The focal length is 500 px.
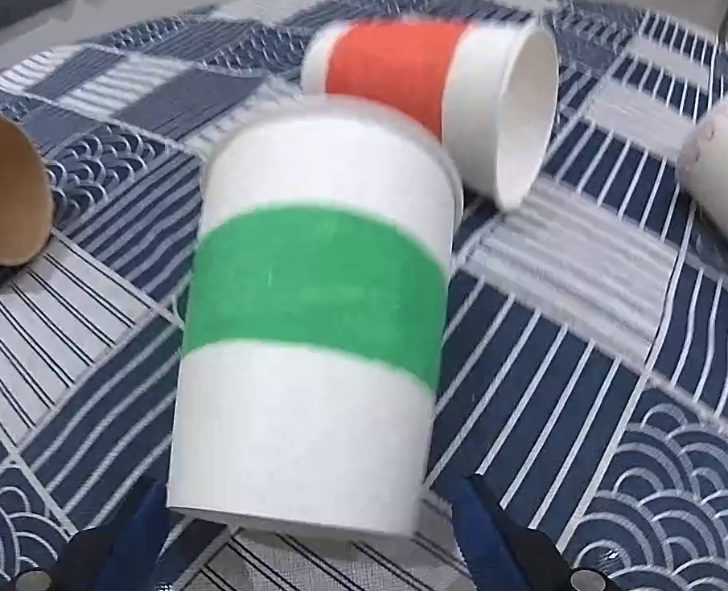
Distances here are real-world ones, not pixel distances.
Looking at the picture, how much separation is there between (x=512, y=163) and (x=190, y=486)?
0.165 metres

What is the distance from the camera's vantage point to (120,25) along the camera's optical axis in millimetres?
558

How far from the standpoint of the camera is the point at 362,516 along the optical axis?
85 mm

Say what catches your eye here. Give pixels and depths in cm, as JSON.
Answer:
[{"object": "green cup", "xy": [311, 322], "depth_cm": 9.1}]

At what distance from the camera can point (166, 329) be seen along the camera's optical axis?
0.519 feet

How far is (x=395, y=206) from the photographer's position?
105 mm

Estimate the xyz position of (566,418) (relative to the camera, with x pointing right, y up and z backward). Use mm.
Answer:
(62, -35, -137)

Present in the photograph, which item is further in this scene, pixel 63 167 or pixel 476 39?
pixel 63 167

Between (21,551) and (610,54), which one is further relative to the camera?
(610,54)

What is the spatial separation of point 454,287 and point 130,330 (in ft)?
0.369

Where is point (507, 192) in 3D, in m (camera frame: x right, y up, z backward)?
(0.056, 0.041, -0.184)

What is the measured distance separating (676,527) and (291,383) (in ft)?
0.401

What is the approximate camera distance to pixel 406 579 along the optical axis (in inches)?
4.33

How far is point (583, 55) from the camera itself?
30.1 centimetres

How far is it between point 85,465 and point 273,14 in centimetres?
34.7

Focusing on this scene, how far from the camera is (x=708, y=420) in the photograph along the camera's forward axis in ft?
0.439

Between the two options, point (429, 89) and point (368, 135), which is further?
point (429, 89)

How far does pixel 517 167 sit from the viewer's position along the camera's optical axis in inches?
7.51
